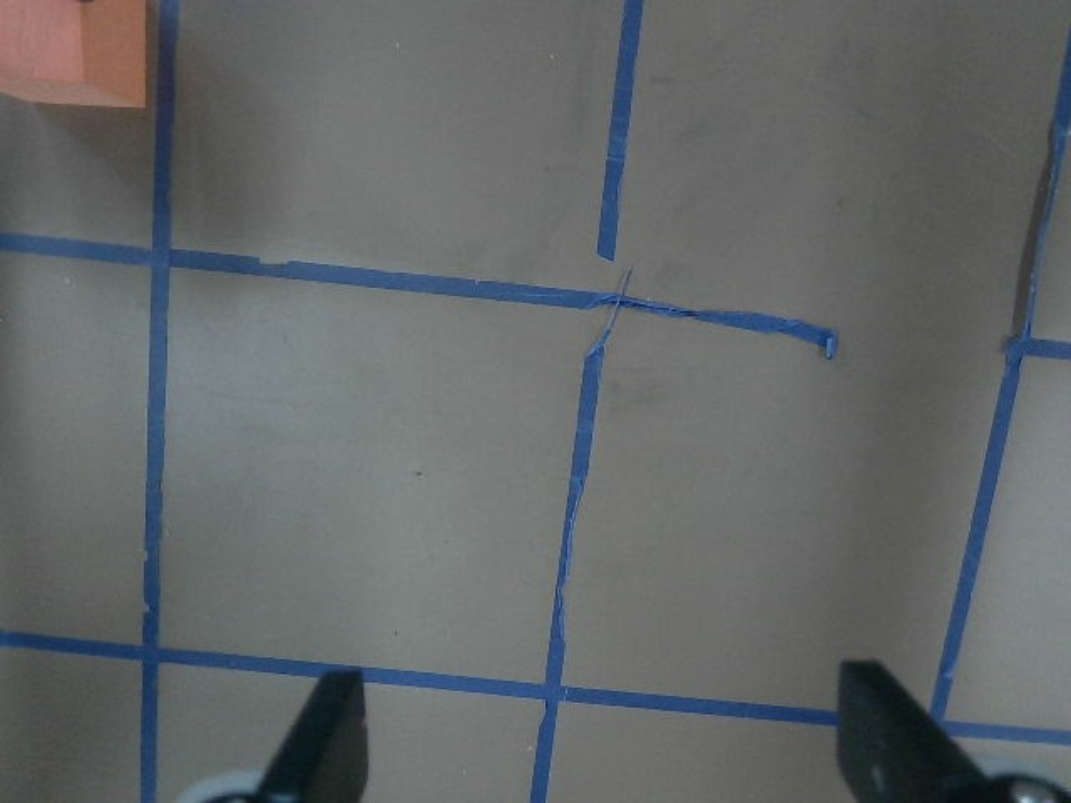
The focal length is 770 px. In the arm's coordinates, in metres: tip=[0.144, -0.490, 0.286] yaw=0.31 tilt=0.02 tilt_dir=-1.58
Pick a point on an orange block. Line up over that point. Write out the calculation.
Orange block: pixel (69, 51)
Spot straight below the gripper: (564, 445)
Offset right in the picture ≈ -0.228 m
Offset up in the picture ≈ 0.203 m
Picture right, in the arm's axes = (cos(yaw), sin(yaw)) = (cos(0.31), sin(0.31)) = (0.952, 0.305)
Picture up, in the arm's axes = (-sin(yaw), cos(yaw)) = (-0.305, 0.952)
Move = offset right · picture right + offset up · picture up = -0.228 · (0.952, 0.305) + 0.203 · (-0.305, 0.952) = (-0.279, 0.124) m
Goal = tip + move = (0.144, -0.490) + (-0.279, 0.124) = (-0.135, -0.366) m
Distance to move = √((-0.279)² + 0.124²) = 0.305 m
Already lined up (within 0.02 m)? 0.305 ≥ 0.02, so no
